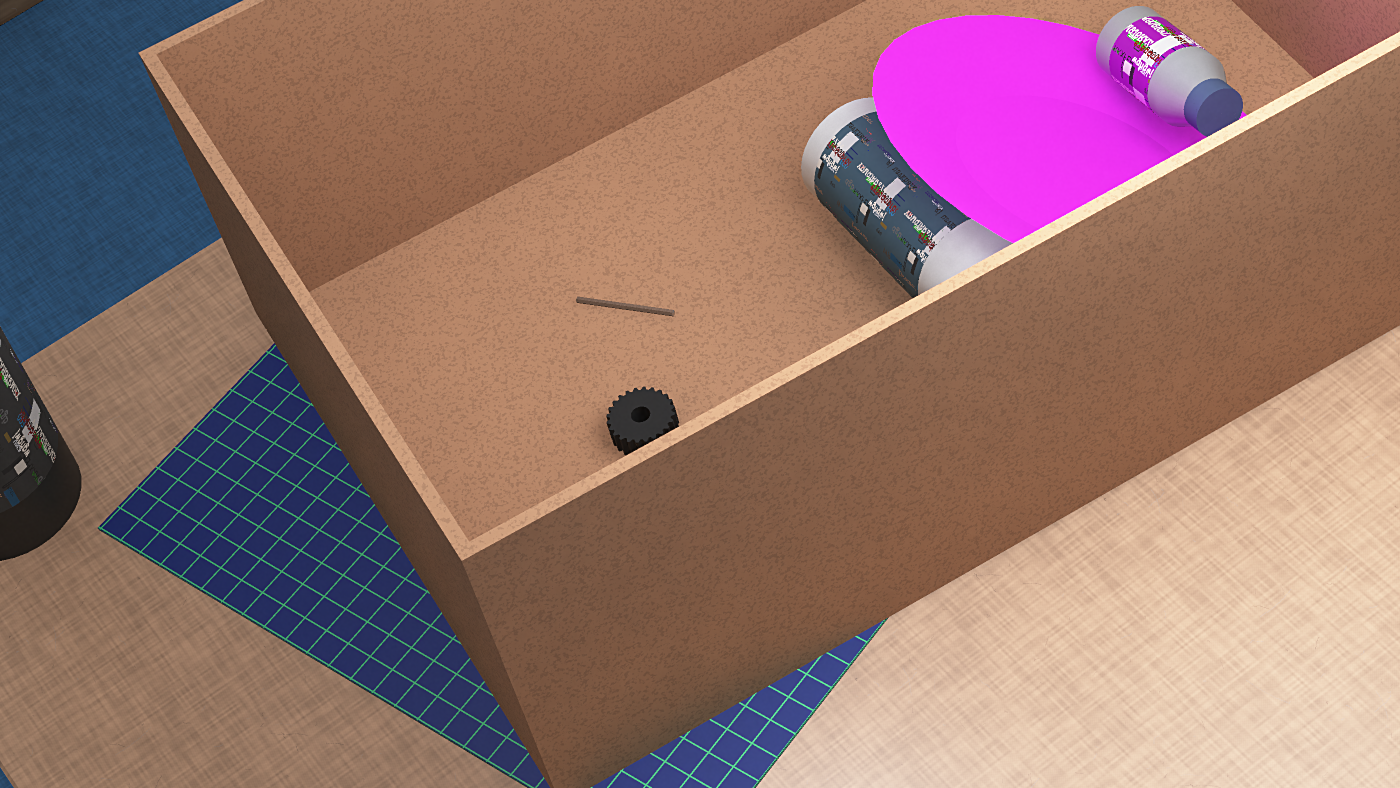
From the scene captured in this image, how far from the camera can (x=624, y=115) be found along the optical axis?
172.7cm

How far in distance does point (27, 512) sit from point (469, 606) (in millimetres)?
353

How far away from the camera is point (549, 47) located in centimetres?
165.9

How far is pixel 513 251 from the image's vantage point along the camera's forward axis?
168.7 cm

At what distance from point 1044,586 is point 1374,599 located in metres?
0.167

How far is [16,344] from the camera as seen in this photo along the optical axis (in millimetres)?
2708

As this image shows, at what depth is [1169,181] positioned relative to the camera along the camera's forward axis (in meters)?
1.359

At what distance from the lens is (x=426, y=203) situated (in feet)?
5.556

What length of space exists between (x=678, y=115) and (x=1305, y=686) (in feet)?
1.767

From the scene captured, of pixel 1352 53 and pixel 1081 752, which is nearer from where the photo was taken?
pixel 1081 752

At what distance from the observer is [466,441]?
1.605 meters

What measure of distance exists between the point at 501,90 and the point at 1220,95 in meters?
0.411

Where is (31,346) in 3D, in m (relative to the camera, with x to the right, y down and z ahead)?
(-0.630, -0.045, 2.703)

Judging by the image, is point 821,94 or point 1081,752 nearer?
point 1081,752

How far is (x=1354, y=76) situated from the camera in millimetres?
1377

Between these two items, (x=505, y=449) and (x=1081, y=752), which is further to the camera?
(x=505, y=449)

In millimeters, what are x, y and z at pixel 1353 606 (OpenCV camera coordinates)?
(331, 108, 1451)
